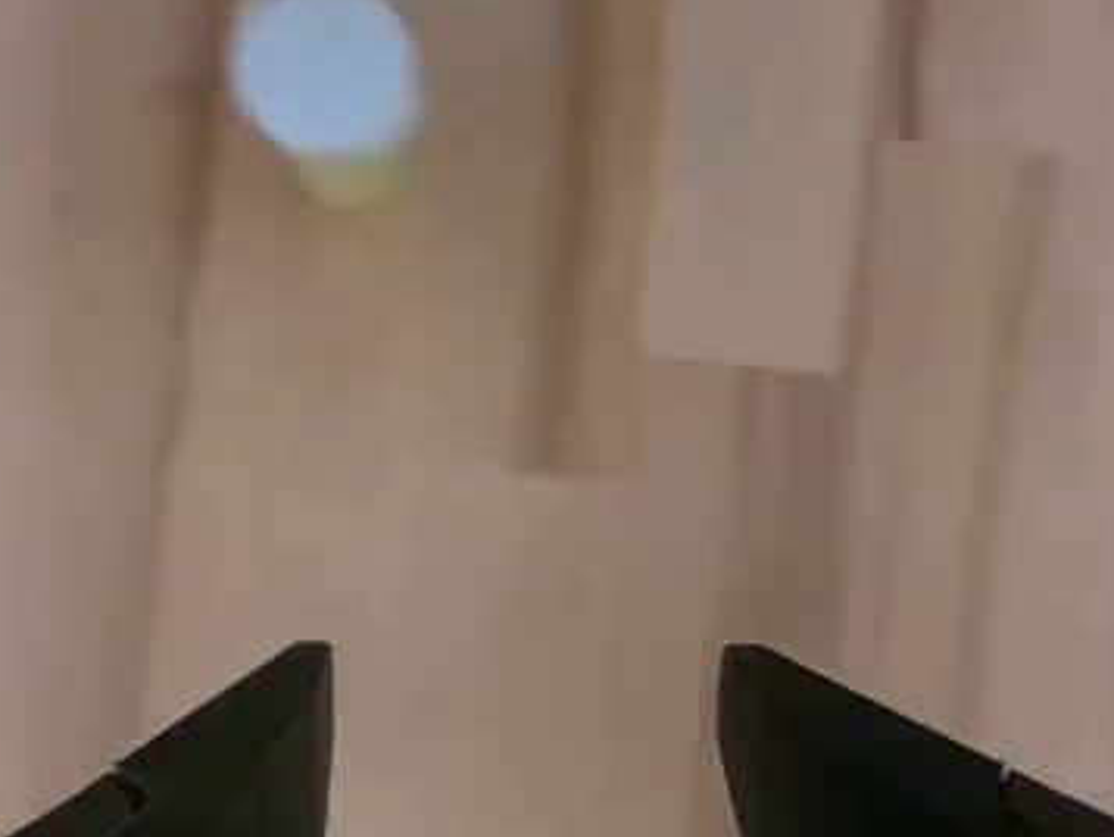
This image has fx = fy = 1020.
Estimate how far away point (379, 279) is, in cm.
20.9
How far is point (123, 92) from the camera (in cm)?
21.4
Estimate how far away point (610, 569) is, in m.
0.202
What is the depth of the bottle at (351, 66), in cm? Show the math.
True size ~ 2.7 cm
Opposite edges: (267, 137), (404, 23)
Size in the image = sqrt((404 - 267)**2 + (137 - 23)**2) = 178 px
Distance from the camera = focal length * true size / size in the image = 1020 * 2.7 / 178 = 15.5 cm
